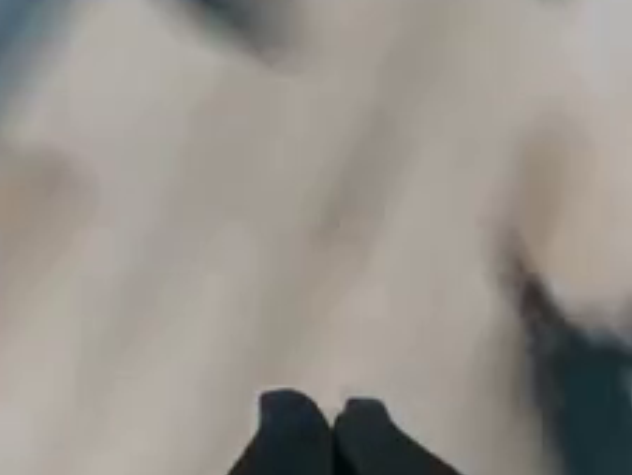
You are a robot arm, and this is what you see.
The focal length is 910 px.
**Between pixel (245, 164) and pixel (318, 434), what's closest to the camera? Tell me briefly.**
Pixel (318, 434) is nearer.

**Pixel (290, 85) is less than 20 in from camera, true? Write 1 for yes and 0 for no.**
1

**Next, the distance between pixel (161, 453) and pixel (290, 85). (Unit: inches) Tell me briefly.**
The distance is about 4.7 in.

**Find which of pixel (492, 43) and pixel (161, 453) lies farther from the camera. Tell me briefly.**
Pixel (492, 43) sits farther back.

**In this photo, does pixel (436, 400) lie less than 17 in from the point the shot was taken from? Write 1 for yes and 0 for no.**
1

**What depth would a depth sensor at the camera report for pixel (91, 105)? (Unit: inches) Tell me briefly.**
11.7 in.

**If you stretched a string from pixel (436, 400) straight to pixel (492, 43), how long would it be? (Unit: inches) Tell me briefly.**
Close to 4.4 in.

**Kindly provide the distance between pixel (91, 105) and pixel (318, 434). (Unit: inches) Tell me briefly.**
About 8.9 in apart.

